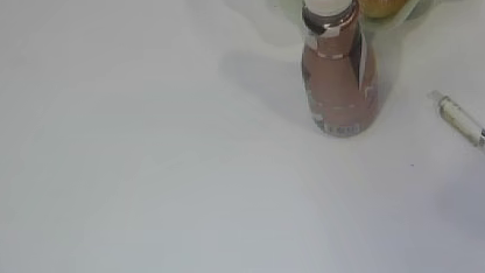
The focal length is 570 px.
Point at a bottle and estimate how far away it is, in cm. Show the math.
Position in the image: (337, 62)
Edges: (303, 50), (368, 46)
Size in the image = sqrt((368 - 303)**2 + (50 - 46)**2) = 65 px
Real size ~ 4.7 cm
Distance from the camera = focal length * real size / size in the image = 570 * 4.7 / 65 = 41.2 cm
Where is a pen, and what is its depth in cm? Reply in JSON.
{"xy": [454, 114], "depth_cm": 47.8}
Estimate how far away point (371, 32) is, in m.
0.526
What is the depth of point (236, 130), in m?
0.516
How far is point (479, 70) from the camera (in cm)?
49.8
